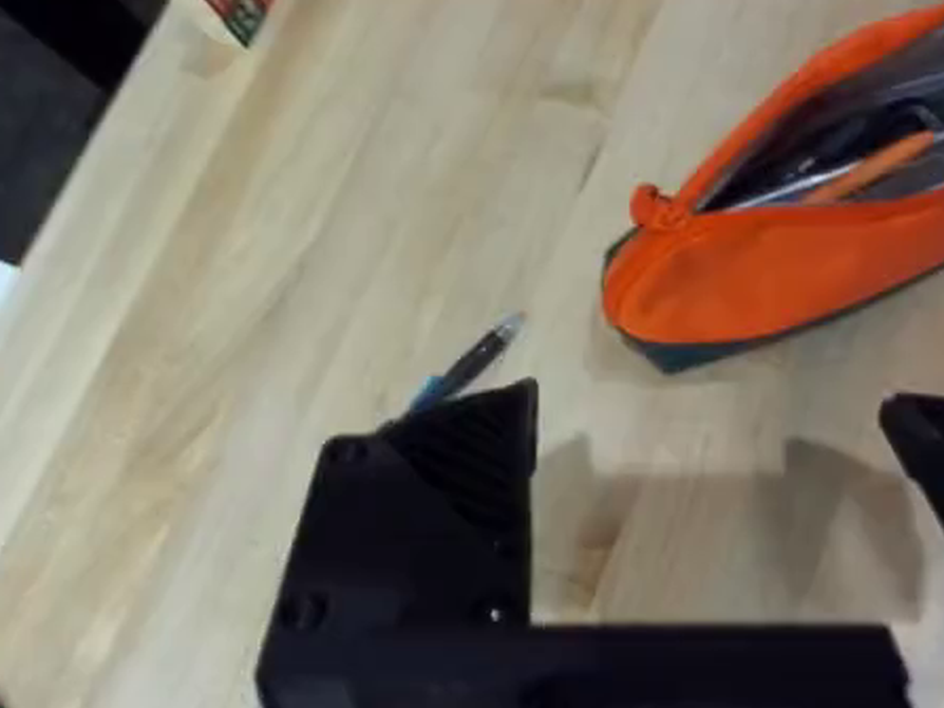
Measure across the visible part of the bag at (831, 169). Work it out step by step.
True size ~ 10.6 cm
Edge pixels: (783, 82), (896, 286)
Size in pixels = sqrt((896 - 783)**2 + (286 - 82)**2) = 233 px
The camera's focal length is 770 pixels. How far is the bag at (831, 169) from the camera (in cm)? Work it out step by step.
Distance = focal length * true size / size in pixels = 770 * 10.6 / 233 = 35.0 cm
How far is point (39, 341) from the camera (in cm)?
46.9
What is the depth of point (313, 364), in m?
0.433
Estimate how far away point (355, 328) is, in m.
0.435
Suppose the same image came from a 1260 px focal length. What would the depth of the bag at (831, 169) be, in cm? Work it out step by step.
Distance = focal length * true size / size in pixels = 1260 * 10.6 / 233 = 57.3 cm
